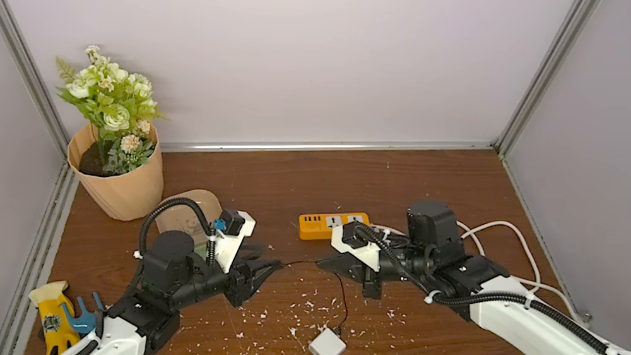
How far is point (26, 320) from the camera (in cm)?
95.7
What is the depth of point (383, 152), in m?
1.232
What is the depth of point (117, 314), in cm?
60.8
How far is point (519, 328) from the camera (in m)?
0.528
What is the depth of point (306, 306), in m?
0.943
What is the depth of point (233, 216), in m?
0.672
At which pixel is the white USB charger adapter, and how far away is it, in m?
(327, 347), 0.866 m
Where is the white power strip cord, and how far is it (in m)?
(468, 234), 1.048 m
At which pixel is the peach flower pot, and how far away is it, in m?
(136, 195), 0.988 m
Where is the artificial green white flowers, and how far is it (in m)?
(121, 108), 0.927 m
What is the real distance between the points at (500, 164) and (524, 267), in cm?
35.2
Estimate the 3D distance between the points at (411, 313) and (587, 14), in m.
0.706
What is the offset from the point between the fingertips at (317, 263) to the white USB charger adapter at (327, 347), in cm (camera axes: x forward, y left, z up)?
9.6, -3.1, -17.5
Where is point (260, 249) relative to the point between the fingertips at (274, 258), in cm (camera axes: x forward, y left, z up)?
0.3, 2.2, 1.3
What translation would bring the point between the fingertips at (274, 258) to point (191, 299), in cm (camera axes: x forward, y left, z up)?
-9.1, 12.6, -4.8
